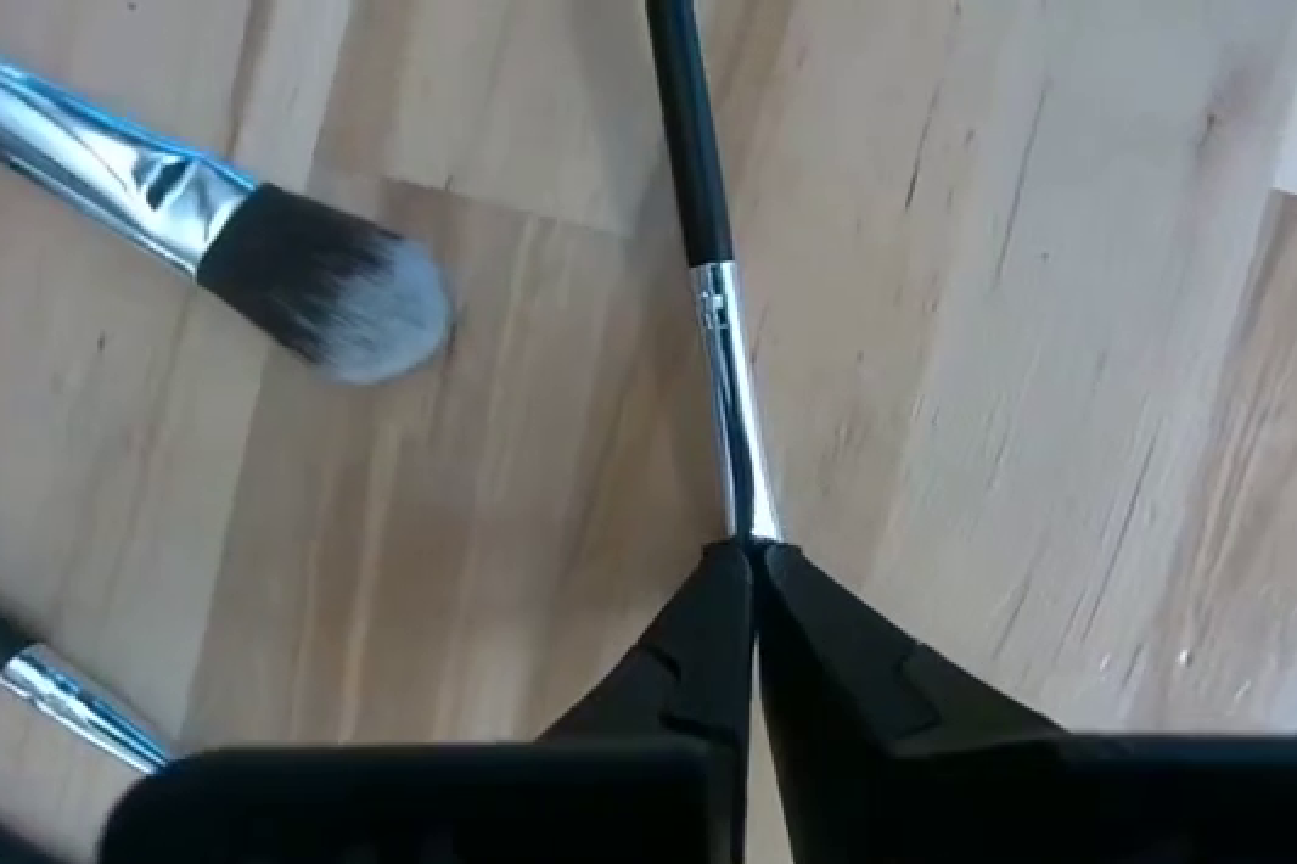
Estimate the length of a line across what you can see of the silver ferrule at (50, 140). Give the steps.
Physical span ≈ 1.1 cm
Edge pixels: (30, 176), (75, 99)
Span in the image = √((75 - 30)² + (176 - 99)²) = 89 px
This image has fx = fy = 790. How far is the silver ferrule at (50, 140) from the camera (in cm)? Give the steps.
Depth = focal length · physical span / span in the image = 790 · 1.1 / 89 = 9.8 cm
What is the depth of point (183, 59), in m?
0.103
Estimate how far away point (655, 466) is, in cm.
10.9
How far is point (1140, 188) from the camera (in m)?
0.112
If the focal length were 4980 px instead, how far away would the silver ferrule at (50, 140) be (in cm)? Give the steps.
Depth = focal length · physical span / span in the image = 4980 · 1.1 / 89 = 61.6 cm
